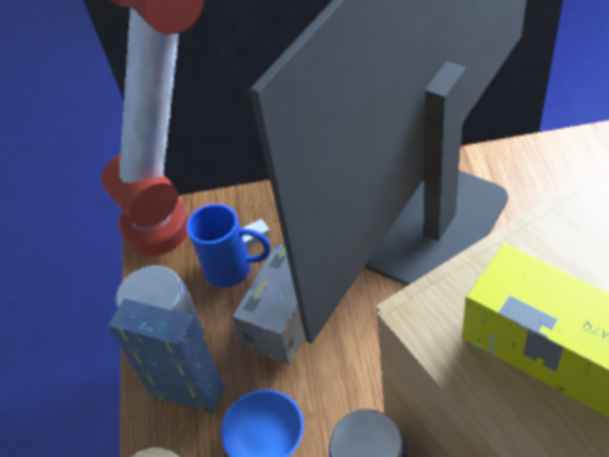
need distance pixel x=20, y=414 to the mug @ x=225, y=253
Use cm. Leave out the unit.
125.7

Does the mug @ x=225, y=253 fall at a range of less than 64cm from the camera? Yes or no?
No.

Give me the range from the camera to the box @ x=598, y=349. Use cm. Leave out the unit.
58.2

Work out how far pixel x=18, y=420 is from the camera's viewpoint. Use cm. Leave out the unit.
199.0

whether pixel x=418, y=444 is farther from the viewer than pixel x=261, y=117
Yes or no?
Yes.

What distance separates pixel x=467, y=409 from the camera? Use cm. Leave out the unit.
63.8

